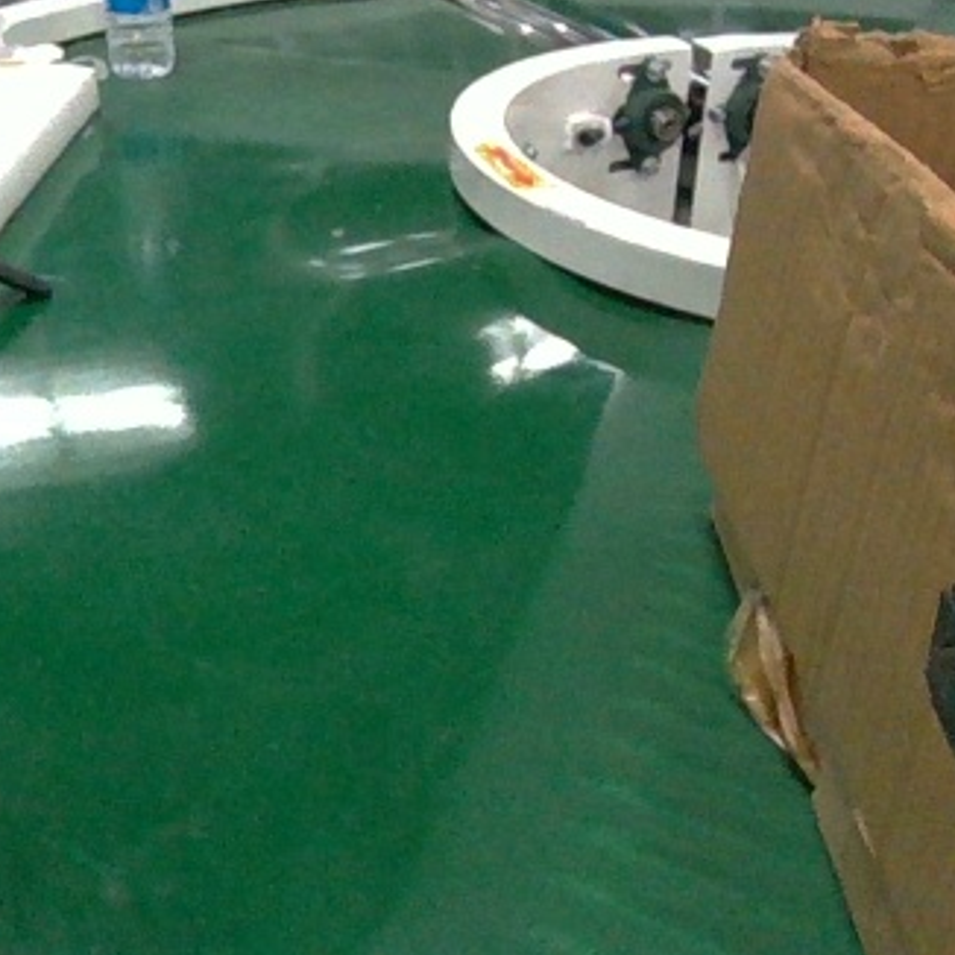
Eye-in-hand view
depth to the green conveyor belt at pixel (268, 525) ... 51 cm.
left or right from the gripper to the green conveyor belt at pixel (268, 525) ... Left.
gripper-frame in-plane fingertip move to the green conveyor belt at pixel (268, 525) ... Left 5 cm and down 24 cm.
